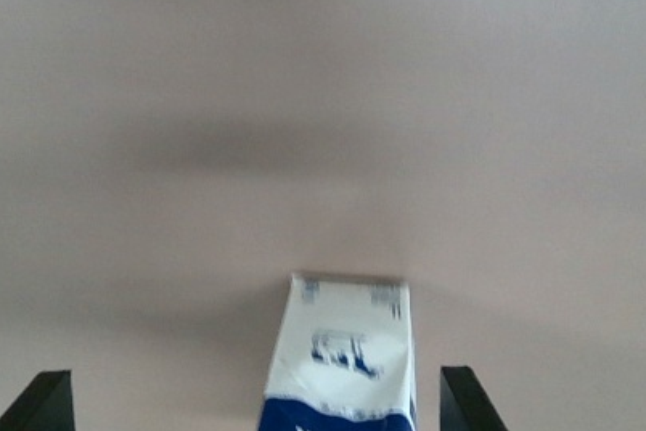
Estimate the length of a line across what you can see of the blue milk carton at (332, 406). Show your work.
Actual size ≈ 7.2 cm
Edges: (264, 404), (413, 409)
Apparent size = sqrt((413 - 264)^2 + (409 - 404)^2) = 149 px
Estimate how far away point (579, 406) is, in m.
0.405
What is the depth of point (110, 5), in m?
0.358
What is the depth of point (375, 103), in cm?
35.8
